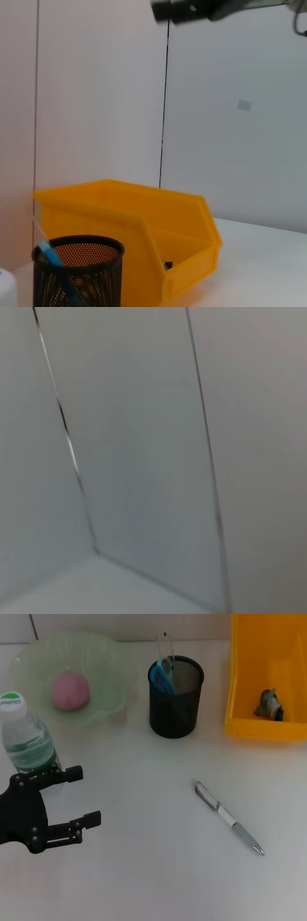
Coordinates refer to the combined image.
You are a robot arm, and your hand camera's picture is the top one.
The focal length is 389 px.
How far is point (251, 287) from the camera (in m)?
0.552
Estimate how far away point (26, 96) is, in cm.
54.3
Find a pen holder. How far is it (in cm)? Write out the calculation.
Location: (77, 276)
Endpoints: (33, 270), (122, 270)
Size in the image = 122 - 33 = 89 px
Physical size: about 7.7 cm
Depth = focal length * physical size / size in the image = 389 * 7.7 / 89 = 33.7 cm
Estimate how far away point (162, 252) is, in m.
0.580
